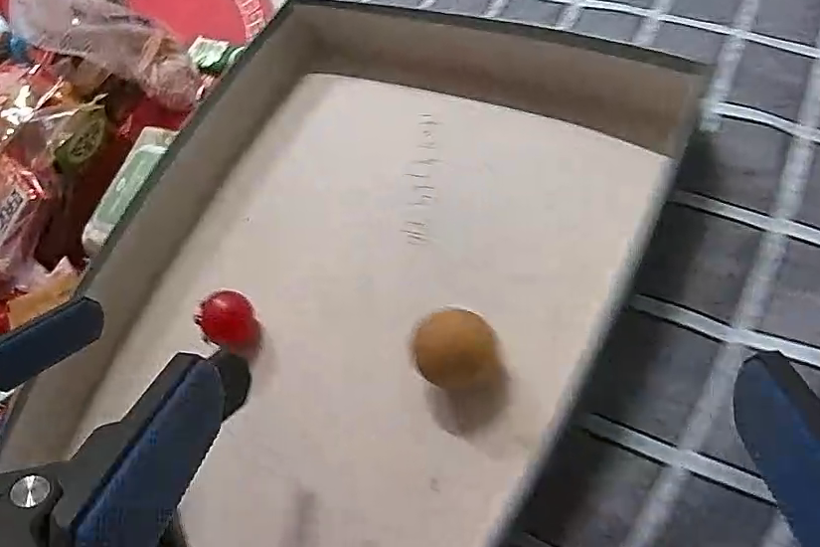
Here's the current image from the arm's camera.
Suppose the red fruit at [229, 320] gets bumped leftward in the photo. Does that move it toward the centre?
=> No.
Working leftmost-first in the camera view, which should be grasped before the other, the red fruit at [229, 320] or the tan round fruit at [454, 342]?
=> The red fruit.
